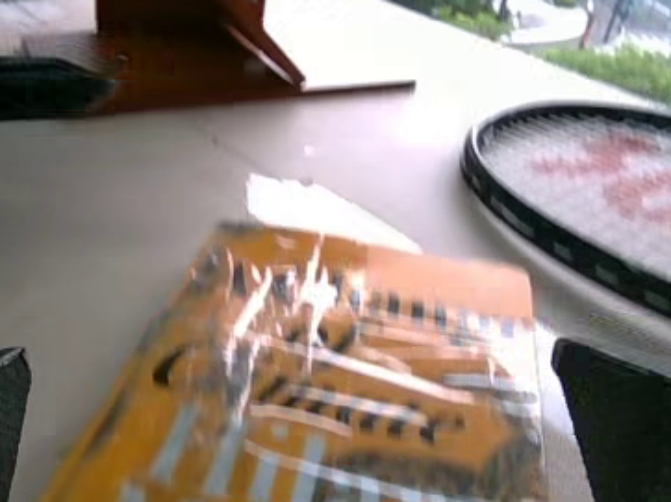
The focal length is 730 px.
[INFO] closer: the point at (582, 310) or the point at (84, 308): The point at (84, 308).
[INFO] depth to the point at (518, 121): 57cm.
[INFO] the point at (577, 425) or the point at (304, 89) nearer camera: The point at (577, 425).
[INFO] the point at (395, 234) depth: 43cm.
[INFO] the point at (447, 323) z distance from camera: 32cm.
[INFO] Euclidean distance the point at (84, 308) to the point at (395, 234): 18cm.
